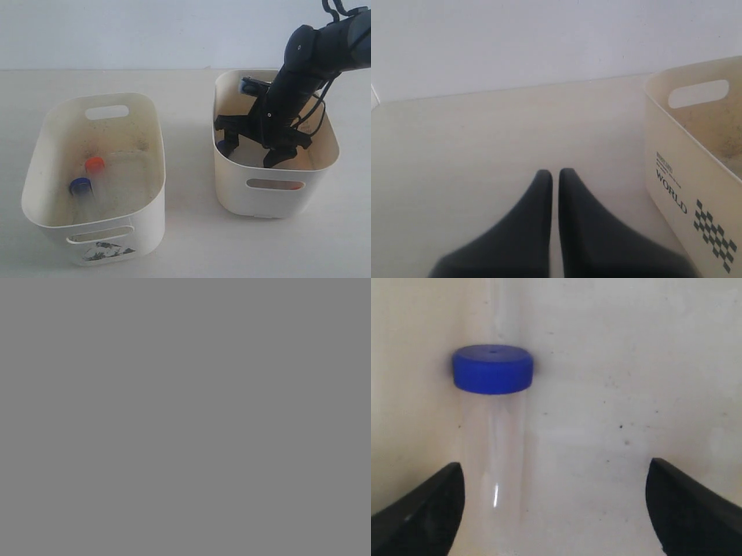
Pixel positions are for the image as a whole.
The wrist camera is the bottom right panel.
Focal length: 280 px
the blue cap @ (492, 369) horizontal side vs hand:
left
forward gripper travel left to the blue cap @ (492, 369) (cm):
0.8
